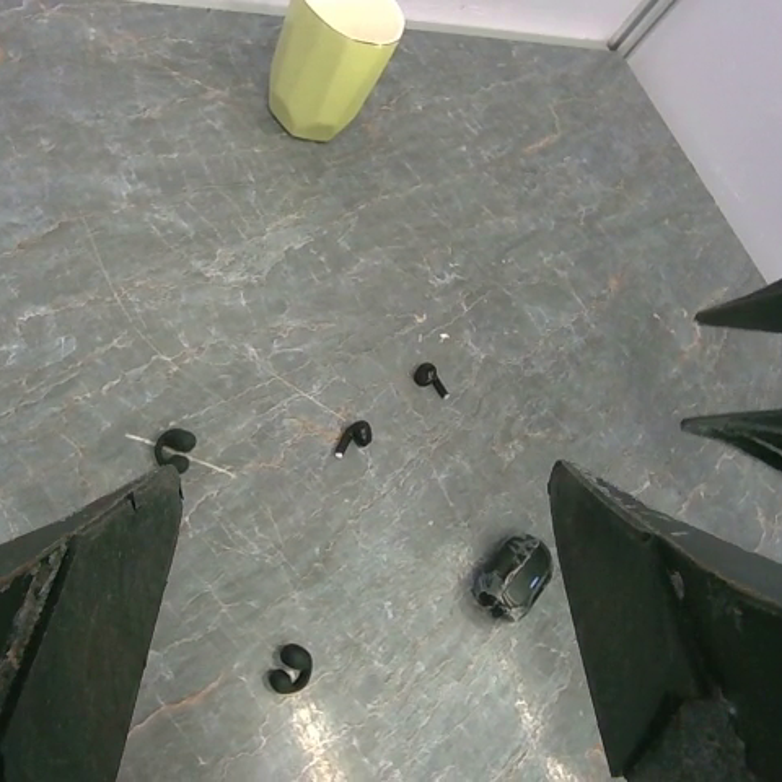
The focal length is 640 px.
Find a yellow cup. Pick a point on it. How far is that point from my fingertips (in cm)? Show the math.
Where the fingertips would meet: at (363, 473), depth ~ 14.9 cm
Yellow cup: at (334, 49), depth ~ 45.0 cm
Ahead = object depth - fingertip depth = 45.0 - 14.9 = 30.1 cm
Right of the fingertips ~ -2.4 cm
Down from the fingertips ~ -26.3 cm
Straight-line distance = sqrt(ahead**2 + right**2 + down**2) = sqrt(30.1**2 + (-2.4)**2 + (-26.3)**2) = 40.0 cm
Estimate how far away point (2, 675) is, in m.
0.076
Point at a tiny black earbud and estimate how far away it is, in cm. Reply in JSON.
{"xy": [359, 432], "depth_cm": 43.8}
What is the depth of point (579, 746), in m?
0.419
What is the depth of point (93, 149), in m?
0.451
